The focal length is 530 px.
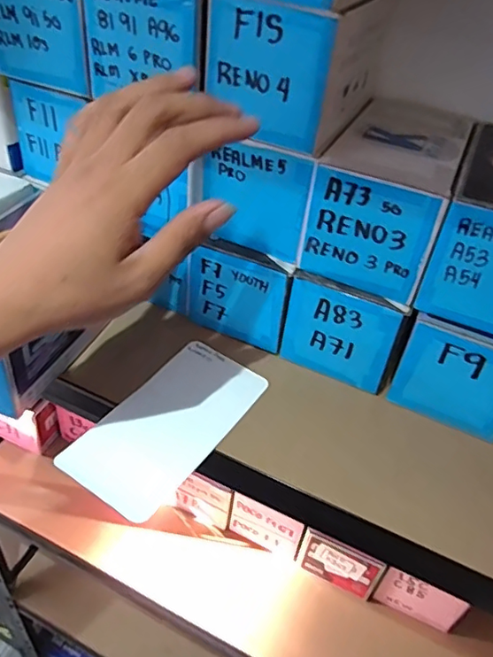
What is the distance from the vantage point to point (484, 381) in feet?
1.35

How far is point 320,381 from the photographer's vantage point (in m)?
0.48

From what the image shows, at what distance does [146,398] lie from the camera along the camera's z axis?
17.45 inches

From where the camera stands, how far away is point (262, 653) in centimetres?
66.7

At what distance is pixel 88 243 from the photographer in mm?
266

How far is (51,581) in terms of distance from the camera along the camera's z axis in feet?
3.29

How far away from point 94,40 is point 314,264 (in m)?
0.24

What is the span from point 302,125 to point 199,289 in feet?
0.60

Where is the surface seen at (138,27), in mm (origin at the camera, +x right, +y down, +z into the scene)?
(-78, -217, 369)

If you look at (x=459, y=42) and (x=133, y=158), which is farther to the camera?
(x=459, y=42)

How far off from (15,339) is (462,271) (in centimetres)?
29.8

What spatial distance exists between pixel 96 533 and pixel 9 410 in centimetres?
37.2

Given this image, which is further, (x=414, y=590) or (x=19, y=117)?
(x=414, y=590)

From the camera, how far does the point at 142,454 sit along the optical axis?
15.64 inches

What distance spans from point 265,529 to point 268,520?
0.065 ft

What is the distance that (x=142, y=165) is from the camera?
10.53 inches

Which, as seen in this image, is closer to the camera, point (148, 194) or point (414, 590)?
point (148, 194)

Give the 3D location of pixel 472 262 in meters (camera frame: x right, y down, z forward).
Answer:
(0.159, -0.047, 0.371)

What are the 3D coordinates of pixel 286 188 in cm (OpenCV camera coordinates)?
(3.1, -11.0, 40.6)

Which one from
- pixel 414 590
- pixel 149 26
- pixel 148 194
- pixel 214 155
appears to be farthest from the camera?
pixel 414 590

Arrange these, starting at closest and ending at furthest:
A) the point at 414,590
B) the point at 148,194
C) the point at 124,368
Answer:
the point at 148,194 → the point at 124,368 → the point at 414,590

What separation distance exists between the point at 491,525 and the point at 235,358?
0.24 metres

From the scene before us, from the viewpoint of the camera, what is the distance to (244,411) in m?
0.45
